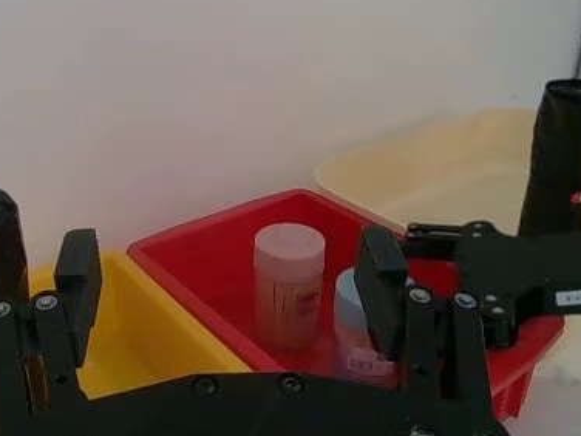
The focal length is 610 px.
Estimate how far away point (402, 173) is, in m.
0.64
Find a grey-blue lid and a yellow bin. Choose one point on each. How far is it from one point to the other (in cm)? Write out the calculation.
Grey-blue lid: at (342, 305), depth ≈ 36.7 cm
Yellow bin: at (147, 342), depth ≈ 41.8 cm
Offset in the image plane ≈ 12.8 cm
Depth offset = 41.8 - 36.7 = 5.1 cm
Straight-line distance = √(offset in the image plane² + depth offset²) = √(12.8² + 5.1²) = 13.8 cm
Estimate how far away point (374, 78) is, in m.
0.66
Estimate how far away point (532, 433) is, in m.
0.37
